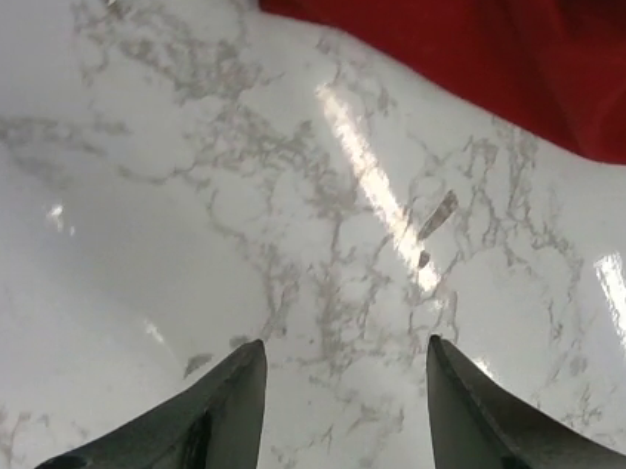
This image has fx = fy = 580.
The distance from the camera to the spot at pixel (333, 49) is 23.4 cm.
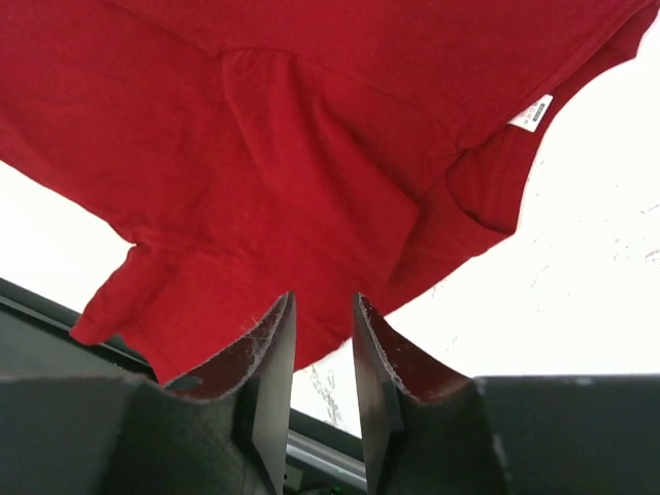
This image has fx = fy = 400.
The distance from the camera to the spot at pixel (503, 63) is 27.8 cm.
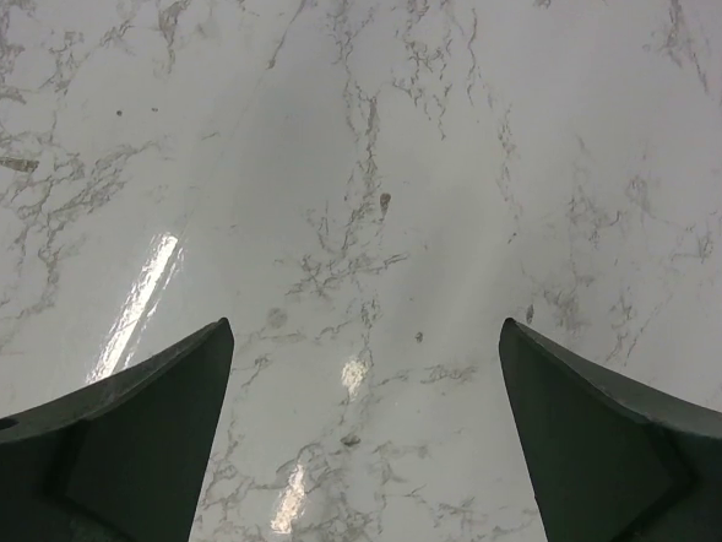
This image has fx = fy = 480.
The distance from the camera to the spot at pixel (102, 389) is 9.5 cm.
